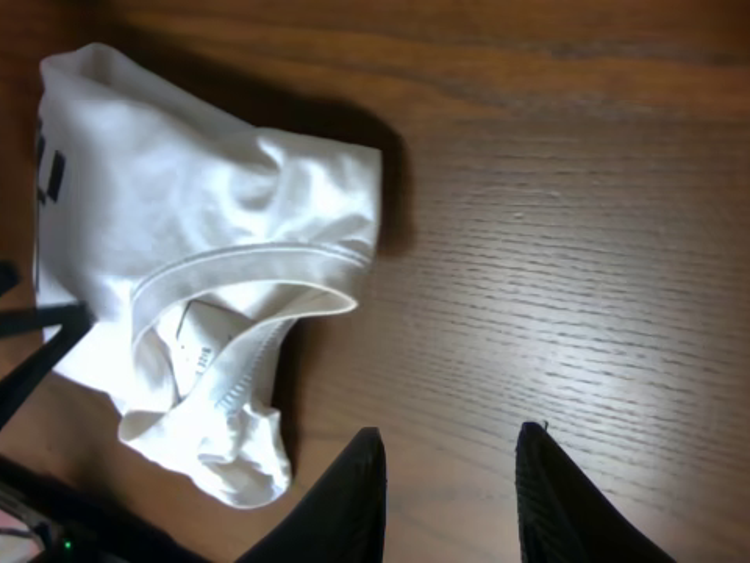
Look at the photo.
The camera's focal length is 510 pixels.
Which way is the white garment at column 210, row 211 from the fingertips, left or right, and how far?
1) 4 inches left 2) 4 inches right
Answer: 1) 4 inches left
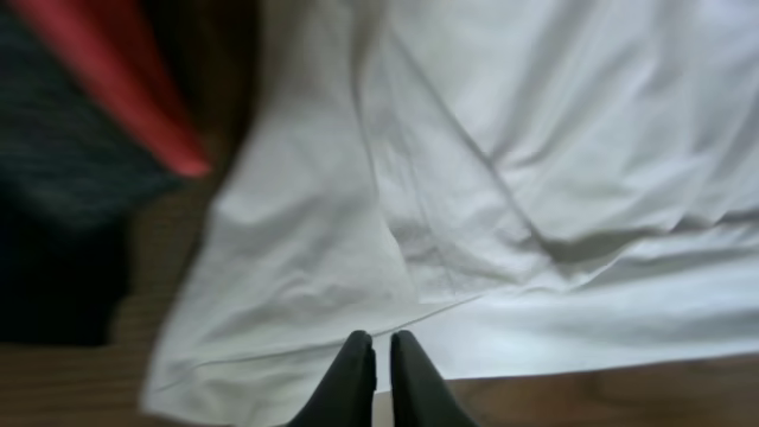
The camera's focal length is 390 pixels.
Which way is the white cloth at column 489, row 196 from the fingertips, left or right, and how far?
1) 2 inches left 2) 2 inches right
Answer: 2) 2 inches right
